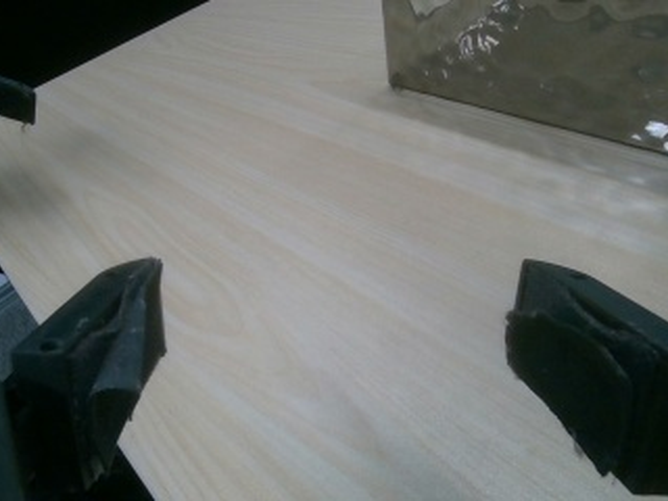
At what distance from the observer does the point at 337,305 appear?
0.195m

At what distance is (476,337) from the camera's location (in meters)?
0.175

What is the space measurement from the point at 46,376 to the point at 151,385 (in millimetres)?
131

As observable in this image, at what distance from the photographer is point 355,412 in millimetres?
161

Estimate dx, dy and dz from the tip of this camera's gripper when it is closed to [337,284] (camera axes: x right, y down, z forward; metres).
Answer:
(0.002, 0.009, 0.091)

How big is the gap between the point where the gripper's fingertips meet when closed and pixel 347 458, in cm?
7.3

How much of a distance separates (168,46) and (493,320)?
43.2 centimetres

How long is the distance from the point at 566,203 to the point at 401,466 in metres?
0.142

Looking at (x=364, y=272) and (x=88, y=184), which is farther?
(x=88, y=184)

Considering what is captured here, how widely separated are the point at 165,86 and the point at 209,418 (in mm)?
319

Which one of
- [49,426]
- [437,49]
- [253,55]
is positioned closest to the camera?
[49,426]

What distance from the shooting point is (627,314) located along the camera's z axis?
7.7cm

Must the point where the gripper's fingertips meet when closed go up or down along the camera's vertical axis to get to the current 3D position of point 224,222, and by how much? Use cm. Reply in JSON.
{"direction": "up", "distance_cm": 2.2}

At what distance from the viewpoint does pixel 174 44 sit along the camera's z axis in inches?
17.89

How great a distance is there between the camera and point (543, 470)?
14.1cm

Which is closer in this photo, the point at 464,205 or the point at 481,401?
the point at 481,401

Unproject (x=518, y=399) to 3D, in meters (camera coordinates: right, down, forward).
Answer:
(0.061, 0.050, 0.157)

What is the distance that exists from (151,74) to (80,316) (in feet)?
1.338

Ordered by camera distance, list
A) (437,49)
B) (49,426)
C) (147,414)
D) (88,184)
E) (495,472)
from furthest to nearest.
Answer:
(88,184) → (437,49) → (147,414) → (495,472) → (49,426)

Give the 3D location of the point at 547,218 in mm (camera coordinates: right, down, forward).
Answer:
(95, -15, 212)

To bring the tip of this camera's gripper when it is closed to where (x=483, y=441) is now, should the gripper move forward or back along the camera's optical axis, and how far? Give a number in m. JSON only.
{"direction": "forward", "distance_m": 0.036}

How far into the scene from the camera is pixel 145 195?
0.276 m

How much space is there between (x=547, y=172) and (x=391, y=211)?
7.9cm

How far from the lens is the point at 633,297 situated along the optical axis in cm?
17.8

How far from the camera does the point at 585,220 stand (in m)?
0.208

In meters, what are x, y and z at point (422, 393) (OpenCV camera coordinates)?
(0.031, 0.050, 0.163)

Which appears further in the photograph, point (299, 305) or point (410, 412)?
point (299, 305)
